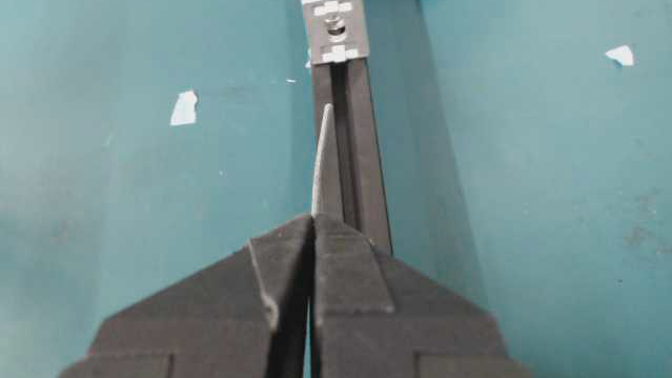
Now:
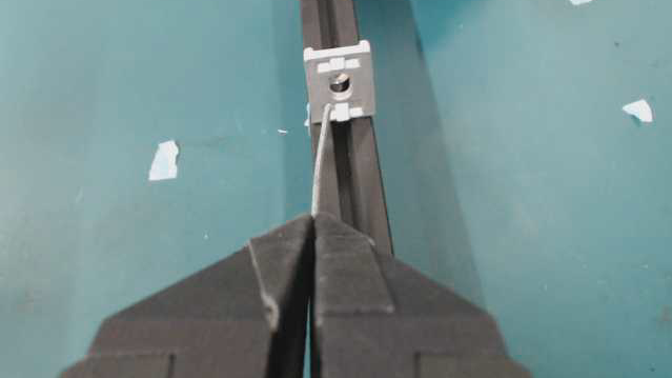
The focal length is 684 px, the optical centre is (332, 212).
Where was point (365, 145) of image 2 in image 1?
[360, 84]
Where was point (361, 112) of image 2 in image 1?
[356, 53]
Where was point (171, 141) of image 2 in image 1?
[190, 91]
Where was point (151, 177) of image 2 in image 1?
[173, 122]
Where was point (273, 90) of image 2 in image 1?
[283, 44]
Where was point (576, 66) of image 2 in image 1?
[564, 17]
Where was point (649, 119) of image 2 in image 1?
[630, 63]
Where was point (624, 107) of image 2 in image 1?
[606, 53]
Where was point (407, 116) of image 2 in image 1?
[405, 65]
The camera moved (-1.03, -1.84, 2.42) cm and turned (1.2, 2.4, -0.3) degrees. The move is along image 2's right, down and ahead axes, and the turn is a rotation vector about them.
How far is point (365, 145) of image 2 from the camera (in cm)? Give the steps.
In image 1: (360, 84)
Lens distortion: small
Corrected for the turn = (360, 84) rotated by (-1.2, -2.4, 0.3) degrees = (332, 99)
Disparity in y = 99 − 145 = -46 px
Pixels from centre = 99 − 212 = -113 px
Depth = (focal length × move down − pixels from centre × move ahead) / disparity = (684 × (-1.84) − (-113) × 2.42) / (-46) = (-1258.56 − (-273.46)) / (-46) = -985.1 / (-46) = 21.4 cm
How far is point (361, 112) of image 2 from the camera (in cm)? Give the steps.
In image 1: (356, 53)
Lens distortion: small
Corrected for the turn = (356, 53) rotated by (-1.2, -2.4, 0.3) degrees = (328, 68)
Disparity in y = 68 − 112 = -44 px
Pixels from centre = 68 − 212 = -144 px
Depth = (focal length × move down − pixels from centre × move ahead) / disparity = (684 × (-1.84) − (-144) × 2.42) / (-44) = (-1258.56 − (-348.48)) / (-44) = -910.08 / (-44) = 20.7 cm
